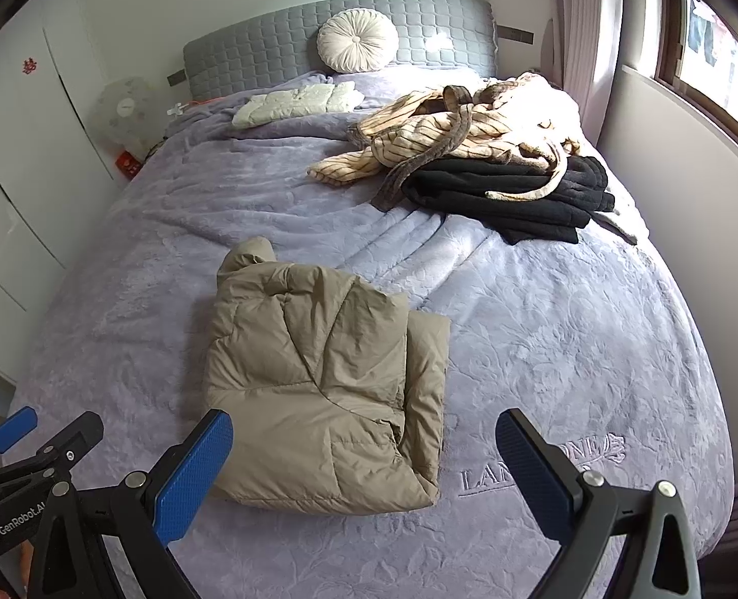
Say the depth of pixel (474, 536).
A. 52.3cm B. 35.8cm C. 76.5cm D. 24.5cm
D
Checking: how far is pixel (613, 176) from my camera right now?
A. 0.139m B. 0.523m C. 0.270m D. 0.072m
B
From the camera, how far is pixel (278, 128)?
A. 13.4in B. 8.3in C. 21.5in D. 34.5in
D
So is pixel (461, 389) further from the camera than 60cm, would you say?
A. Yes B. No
B
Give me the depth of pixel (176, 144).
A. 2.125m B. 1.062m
B
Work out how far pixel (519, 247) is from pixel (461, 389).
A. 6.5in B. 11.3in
B
